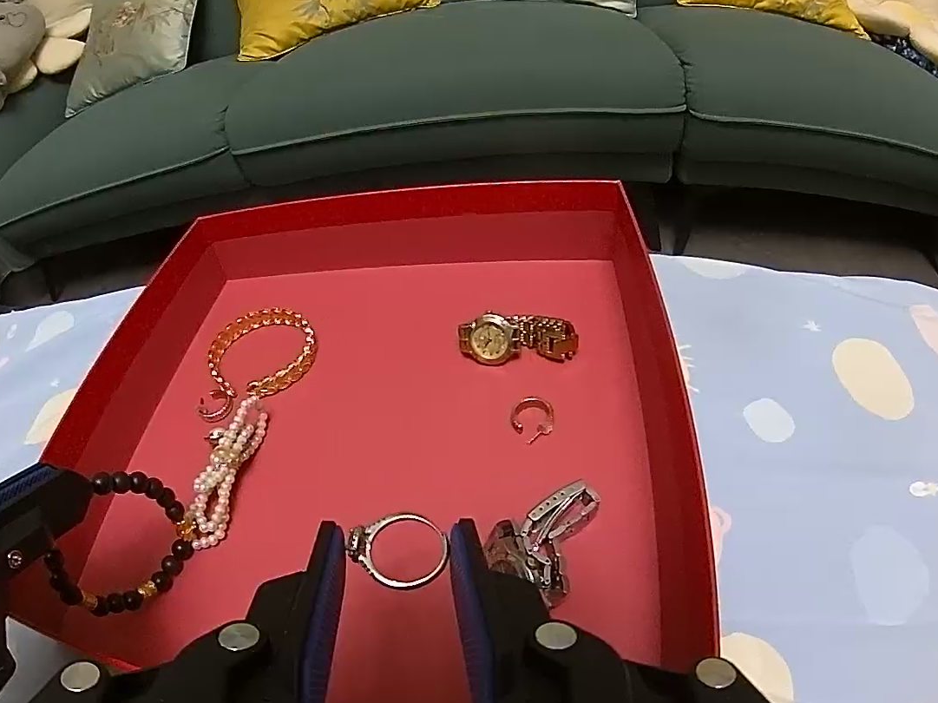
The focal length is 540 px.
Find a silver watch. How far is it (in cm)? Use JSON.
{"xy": [537, 541], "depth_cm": 16.5}
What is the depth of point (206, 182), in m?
0.814
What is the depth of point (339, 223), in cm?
28.0
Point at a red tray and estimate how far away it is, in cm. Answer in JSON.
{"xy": [653, 397], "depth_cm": 18.2}
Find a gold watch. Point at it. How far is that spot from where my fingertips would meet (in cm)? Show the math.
Where the fingertips would meet: at (398, 542), depth: about 12.9 cm
Gold watch: at (515, 337), depth: about 22.8 cm
Ahead = object depth - fingertip depth = 22.8 - 12.9 = 9.9 cm
Right of the fingertips: about 5.2 cm
Down from the fingertips: about -6.2 cm
Distance = sqrt(ahead^2 + right^2 + down^2) = sqrt(9.9^2 + 5.2^2 + (-6.2)^2) = 12.8 cm
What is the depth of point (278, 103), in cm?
72.1
